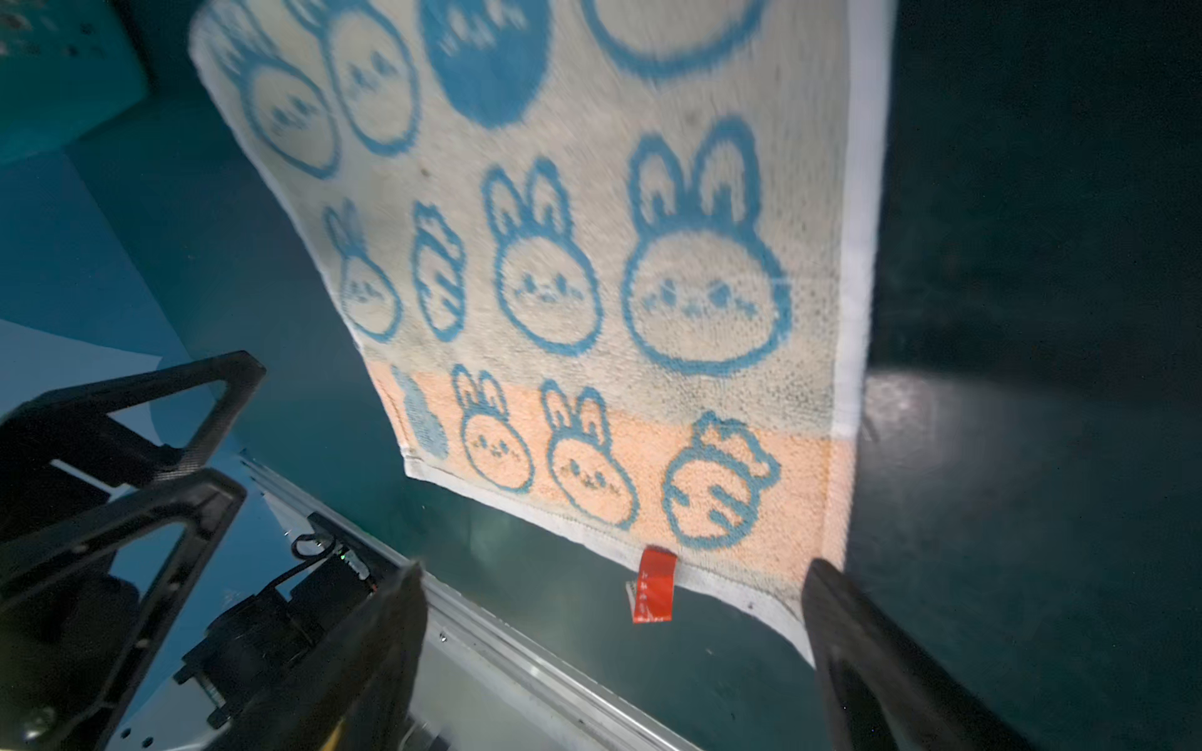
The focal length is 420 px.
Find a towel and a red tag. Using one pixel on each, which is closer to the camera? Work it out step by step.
Towel: pixel (578, 189), depth ~ 13.2 cm
Red tag: pixel (648, 592), depth ~ 18.4 cm
Comparison: 13.2 < 18.4
Closer: towel
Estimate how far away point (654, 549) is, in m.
0.190
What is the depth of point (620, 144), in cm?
12.0
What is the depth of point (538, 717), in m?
0.401
